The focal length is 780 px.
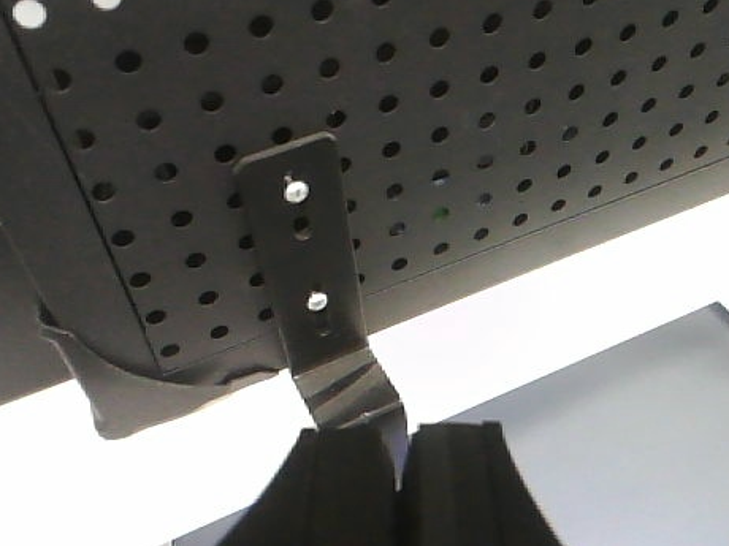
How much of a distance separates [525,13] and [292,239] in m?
0.09

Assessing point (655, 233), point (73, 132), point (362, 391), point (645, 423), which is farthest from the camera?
point (645, 423)

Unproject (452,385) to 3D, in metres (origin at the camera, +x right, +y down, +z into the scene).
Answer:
(0.031, 0.040, 0.277)

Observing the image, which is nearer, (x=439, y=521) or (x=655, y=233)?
(x=439, y=521)

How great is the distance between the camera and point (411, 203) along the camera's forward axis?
0.807ft

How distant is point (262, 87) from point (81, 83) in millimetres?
42

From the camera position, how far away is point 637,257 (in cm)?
30.4

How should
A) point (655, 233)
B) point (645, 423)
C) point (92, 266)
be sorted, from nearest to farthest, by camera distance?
point (92, 266) → point (655, 233) → point (645, 423)

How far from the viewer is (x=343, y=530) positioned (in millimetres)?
86

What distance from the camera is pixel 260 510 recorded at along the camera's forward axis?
87 millimetres

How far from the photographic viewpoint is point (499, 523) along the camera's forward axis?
8.5 centimetres

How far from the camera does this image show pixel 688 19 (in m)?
0.24

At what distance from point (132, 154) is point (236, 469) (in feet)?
0.38

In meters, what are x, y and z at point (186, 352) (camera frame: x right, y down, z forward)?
(-0.056, 0.025, 0.248)

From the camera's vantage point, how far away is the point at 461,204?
10.05 inches

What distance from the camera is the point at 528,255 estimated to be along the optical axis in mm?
290

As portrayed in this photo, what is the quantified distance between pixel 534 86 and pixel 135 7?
0.12 m

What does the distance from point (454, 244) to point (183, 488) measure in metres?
0.12

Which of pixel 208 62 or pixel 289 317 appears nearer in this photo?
pixel 208 62

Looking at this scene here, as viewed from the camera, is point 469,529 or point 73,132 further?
point 73,132

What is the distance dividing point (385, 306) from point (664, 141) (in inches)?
4.56

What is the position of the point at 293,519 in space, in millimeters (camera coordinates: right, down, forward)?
(-8, 27, 85)

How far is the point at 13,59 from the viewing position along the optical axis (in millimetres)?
170
